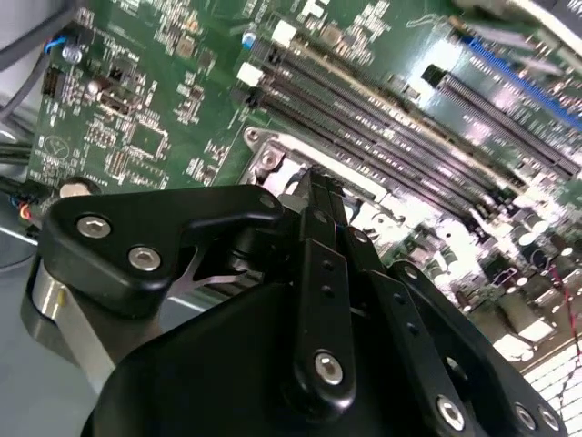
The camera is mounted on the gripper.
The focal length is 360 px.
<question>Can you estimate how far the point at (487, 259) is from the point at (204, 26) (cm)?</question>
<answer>20.1</answer>
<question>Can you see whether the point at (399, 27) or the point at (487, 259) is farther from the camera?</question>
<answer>point at (487, 259)</answer>
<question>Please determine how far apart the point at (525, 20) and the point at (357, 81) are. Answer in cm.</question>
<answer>7.4</answer>
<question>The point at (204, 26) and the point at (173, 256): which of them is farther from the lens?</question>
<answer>point at (204, 26)</answer>
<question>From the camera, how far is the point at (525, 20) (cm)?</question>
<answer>9.7</answer>
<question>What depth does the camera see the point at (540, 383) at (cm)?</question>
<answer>20.9</answer>
